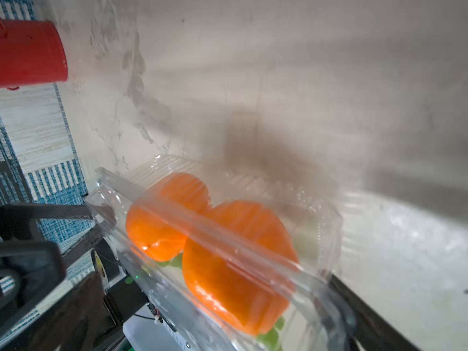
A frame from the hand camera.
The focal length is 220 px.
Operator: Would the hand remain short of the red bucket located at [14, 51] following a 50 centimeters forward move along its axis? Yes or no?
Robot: No
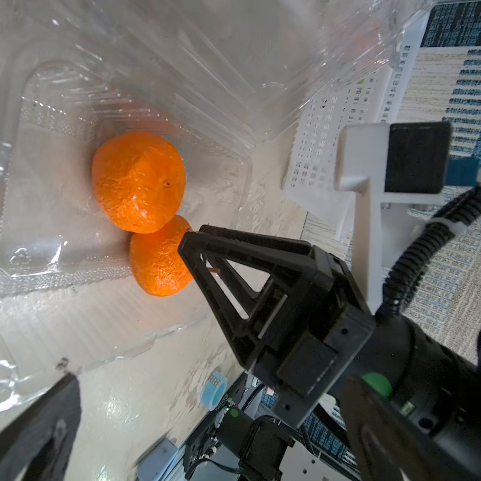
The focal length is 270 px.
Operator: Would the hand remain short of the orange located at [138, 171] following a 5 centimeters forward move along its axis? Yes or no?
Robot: Yes
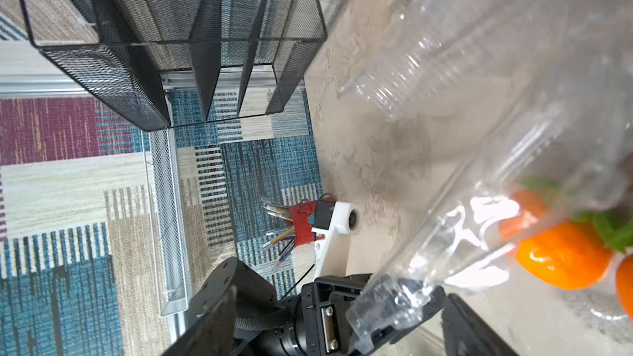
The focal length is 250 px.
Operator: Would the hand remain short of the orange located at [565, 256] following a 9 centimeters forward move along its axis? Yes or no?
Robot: No
